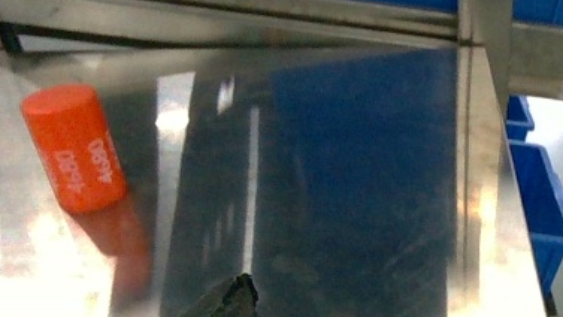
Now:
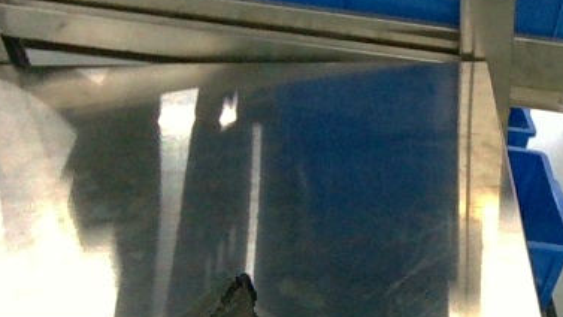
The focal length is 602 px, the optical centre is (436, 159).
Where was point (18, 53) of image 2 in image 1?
[11, 38]
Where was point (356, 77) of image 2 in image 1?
[353, 62]
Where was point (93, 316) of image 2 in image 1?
[83, 292]
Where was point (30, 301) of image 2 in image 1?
[19, 277]
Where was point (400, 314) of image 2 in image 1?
[397, 290]
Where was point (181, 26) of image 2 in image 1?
[176, 11]
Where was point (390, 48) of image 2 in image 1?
[388, 34]
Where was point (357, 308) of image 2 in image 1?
[353, 284]
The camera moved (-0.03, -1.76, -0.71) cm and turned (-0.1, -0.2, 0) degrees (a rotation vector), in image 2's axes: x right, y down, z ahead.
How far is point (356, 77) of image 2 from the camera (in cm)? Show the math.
Same point in image 1: (353, 62)
Lens distortion: small
Without the rotation = (353, 62) rotated by (0.1, 0.2, 0) degrees = (355, 61)
Disparity in y = 61 − 77 = -16 px
Pixels from centre = 61 − 159 = -98 px
Depth = (focal length × move down − pixels from centre × move ahead) / disparity = (602 × (-1.76) − (-98) × (-0.71)) / (-16) = (-1059.52 − 69.58) / (-16) = -1129.1 / (-16) = 70.6 cm
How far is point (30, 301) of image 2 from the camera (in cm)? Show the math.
Same point in image 1: (19, 277)
Lens distortion: small
Without the rotation = (19, 277) rotated by (0.1, 0.2, 0) degrees = (22, 276)
Disparity in y = 276 − 301 = -25 px
Pixels from centre = 276 − 159 = 117 px
Depth = (focal length × move down − pixels from centre × move ahead) / disparity = (602 × (-1.76) − 117 × (-0.71)) / (-25) = (-1059.52 − (-83.07)) / (-25) = -976.45 / (-25) = 39.1 cm
